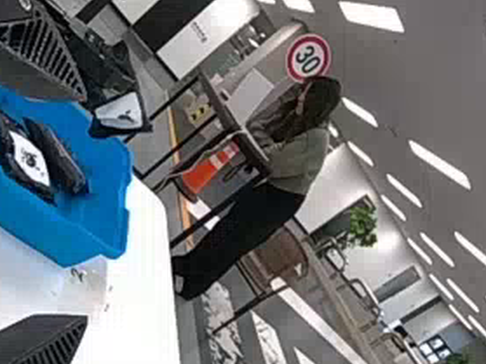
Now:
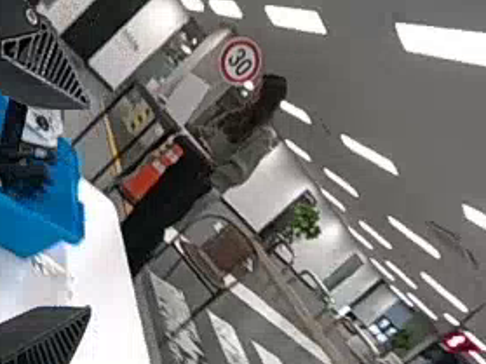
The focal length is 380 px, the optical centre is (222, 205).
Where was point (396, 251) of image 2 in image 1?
[459, 270]
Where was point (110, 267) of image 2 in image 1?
[153, 276]
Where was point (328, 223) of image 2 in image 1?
[385, 232]
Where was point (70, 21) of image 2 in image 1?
[144, 11]
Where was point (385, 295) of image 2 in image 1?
[442, 313]
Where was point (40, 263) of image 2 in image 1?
[80, 272]
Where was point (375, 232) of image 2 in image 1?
[437, 247]
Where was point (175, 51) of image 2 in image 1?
[242, 44]
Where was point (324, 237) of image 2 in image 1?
[380, 246]
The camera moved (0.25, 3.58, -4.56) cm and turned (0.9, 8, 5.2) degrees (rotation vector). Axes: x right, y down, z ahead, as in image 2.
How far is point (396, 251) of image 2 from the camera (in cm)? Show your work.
Match in image 1: (459, 270)
Lens distortion: small
Without the rotation = (459, 270) rotated by (-0.9, -8, -5.2) degrees = (396, 253)
Shift in y = 253 - 251 = 2 px, too small to triangulate
Depth ≈ 575.3 cm
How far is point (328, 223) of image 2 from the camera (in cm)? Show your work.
Match in image 1: (385, 232)
Lens distortion: small
Without the rotation = (385, 232) rotated by (-0.9, -8, -5.2) degrees = (327, 225)
Shift in y = 225 - 223 = 2 px, too small to triangulate
Depth ≈ 591.3 cm
